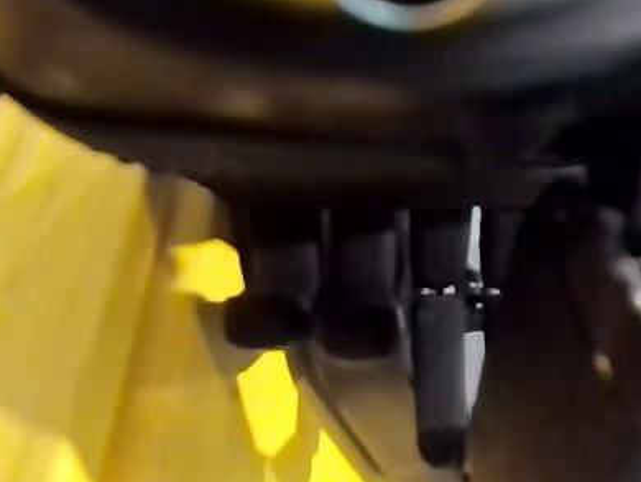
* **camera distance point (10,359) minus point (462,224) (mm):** -39
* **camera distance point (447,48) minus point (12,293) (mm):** -31
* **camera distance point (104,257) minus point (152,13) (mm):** 29
